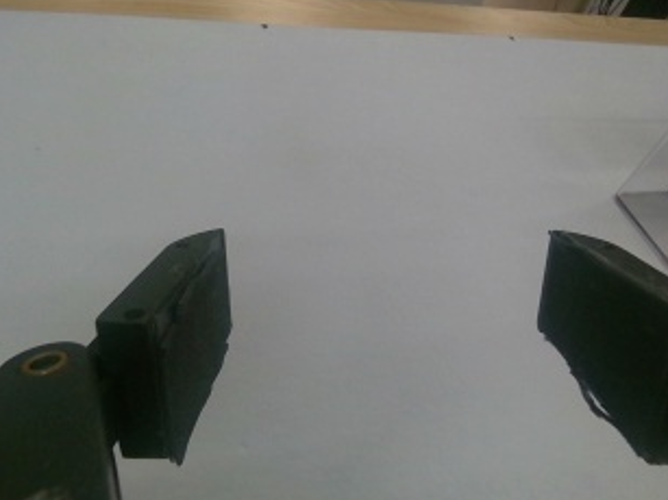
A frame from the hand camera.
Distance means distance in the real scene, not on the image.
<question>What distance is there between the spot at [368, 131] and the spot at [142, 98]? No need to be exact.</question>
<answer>about 13 cm</answer>
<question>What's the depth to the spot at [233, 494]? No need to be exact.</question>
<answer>about 14 cm</answer>
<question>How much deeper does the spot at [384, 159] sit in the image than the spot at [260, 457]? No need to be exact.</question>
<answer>about 11 cm</answer>
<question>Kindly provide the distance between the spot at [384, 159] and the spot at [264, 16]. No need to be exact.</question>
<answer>about 20 cm</answer>
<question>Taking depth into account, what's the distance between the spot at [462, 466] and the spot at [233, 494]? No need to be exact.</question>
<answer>about 8 cm</answer>
